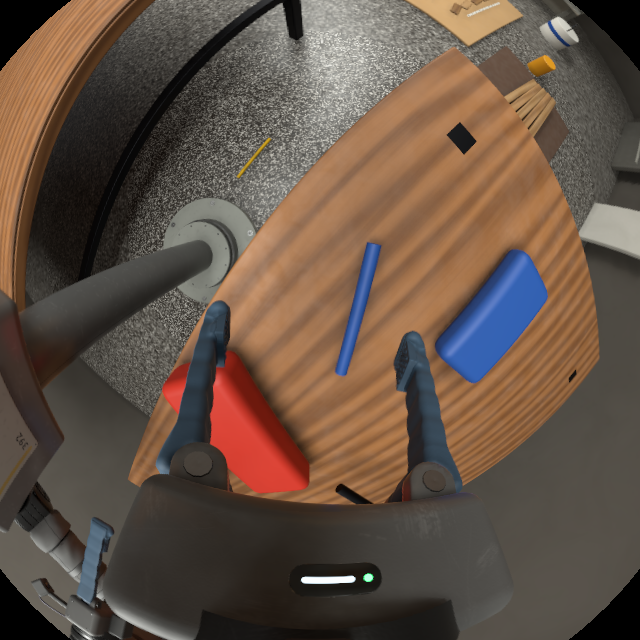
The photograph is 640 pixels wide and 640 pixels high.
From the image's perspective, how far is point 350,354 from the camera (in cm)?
35.3

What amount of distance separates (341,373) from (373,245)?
19.4 cm

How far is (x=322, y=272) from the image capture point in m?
0.322

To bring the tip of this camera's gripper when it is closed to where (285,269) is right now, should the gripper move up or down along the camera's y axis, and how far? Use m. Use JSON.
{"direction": "up", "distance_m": 0.078}

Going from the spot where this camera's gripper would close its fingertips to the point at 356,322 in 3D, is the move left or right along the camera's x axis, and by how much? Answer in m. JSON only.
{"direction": "right", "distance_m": 0.052}

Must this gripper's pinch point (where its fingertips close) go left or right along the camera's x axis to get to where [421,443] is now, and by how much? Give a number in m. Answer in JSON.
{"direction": "right", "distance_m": 0.046}

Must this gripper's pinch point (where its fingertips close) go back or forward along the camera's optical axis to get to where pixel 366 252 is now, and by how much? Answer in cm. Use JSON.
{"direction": "forward", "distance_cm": 12.0}

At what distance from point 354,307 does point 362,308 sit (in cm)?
1.1

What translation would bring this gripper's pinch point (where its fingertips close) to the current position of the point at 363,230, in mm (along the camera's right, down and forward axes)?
(59, -127, 122)

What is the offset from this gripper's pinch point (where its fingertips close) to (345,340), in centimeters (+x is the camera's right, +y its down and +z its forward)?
(3.9, 1.8, 17.0)

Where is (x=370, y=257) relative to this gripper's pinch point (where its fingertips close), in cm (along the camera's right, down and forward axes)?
(6.6, -8.9, 11.8)

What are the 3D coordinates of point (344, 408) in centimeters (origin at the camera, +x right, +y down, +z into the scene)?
(4.5, 16.1, 42.4)

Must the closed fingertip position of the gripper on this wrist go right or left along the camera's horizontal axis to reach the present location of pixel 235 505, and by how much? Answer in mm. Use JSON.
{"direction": "left", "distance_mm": 17}

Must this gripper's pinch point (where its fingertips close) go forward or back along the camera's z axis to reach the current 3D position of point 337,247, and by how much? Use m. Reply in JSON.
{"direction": "forward", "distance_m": 0.132}

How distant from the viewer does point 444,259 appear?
313mm

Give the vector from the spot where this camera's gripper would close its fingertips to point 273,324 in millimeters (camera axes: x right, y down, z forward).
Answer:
(-65, -4, 177)

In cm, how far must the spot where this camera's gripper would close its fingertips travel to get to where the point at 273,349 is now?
20.9

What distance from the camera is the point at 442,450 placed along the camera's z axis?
8.0 cm

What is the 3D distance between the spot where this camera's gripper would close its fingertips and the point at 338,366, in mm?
200
